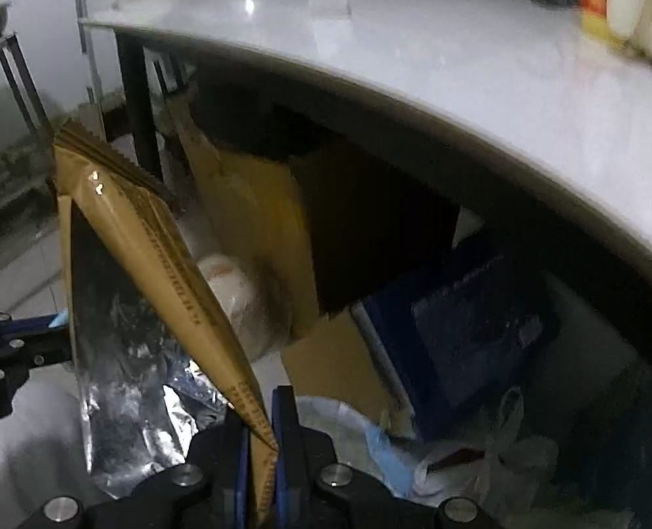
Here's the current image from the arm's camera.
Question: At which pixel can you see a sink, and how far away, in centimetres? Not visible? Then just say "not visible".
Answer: not visible

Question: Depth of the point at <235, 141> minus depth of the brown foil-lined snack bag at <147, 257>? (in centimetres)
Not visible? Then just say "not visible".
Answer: 45.2 cm

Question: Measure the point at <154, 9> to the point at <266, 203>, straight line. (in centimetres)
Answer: 34.9 cm

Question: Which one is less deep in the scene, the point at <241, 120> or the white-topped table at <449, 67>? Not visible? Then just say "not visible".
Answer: The white-topped table at <449, 67>

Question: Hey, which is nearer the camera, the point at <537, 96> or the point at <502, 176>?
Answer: The point at <502, 176>

